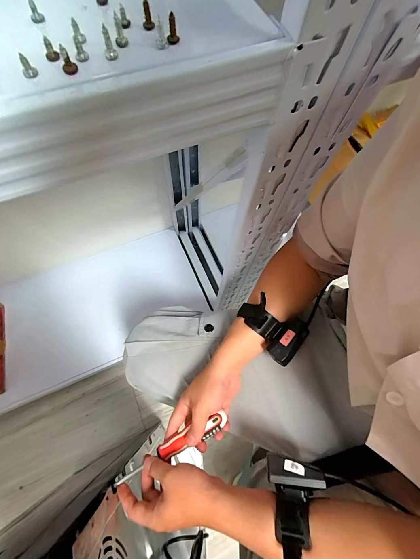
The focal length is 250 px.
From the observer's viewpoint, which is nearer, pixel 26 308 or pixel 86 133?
pixel 86 133

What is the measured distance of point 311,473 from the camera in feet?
1.036

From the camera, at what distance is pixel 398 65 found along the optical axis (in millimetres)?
195

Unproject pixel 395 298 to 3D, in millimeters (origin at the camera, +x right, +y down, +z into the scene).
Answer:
(156, 16, 213)

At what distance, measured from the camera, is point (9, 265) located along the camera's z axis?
0.871 metres

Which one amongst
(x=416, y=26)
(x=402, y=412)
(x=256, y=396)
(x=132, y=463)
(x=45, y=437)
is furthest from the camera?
(x=45, y=437)

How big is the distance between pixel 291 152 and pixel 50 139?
0.197 meters

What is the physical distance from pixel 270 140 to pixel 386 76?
0.102 meters

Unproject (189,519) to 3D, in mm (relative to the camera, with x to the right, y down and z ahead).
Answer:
(-24, 291, 307)

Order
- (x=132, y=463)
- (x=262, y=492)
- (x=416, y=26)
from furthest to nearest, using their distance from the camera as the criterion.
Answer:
(x=132, y=463) → (x=262, y=492) → (x=416, y=26)

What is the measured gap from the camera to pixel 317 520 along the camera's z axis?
11.01 inches

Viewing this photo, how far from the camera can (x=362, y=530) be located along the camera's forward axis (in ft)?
0.870

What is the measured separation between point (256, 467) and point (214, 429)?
44.5 cm

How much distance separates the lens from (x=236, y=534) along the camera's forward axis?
0.291 m

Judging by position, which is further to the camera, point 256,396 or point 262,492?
point 256,396

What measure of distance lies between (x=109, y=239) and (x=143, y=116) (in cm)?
89.4

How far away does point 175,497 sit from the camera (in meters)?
0.315

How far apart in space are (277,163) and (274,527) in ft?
1.271

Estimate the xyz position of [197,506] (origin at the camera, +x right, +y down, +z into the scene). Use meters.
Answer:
(-0.015, 0.275, 0.307)

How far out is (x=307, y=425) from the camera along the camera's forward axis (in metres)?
0.380

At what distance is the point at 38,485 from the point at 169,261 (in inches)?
33.90

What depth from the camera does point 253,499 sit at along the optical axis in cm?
30.8
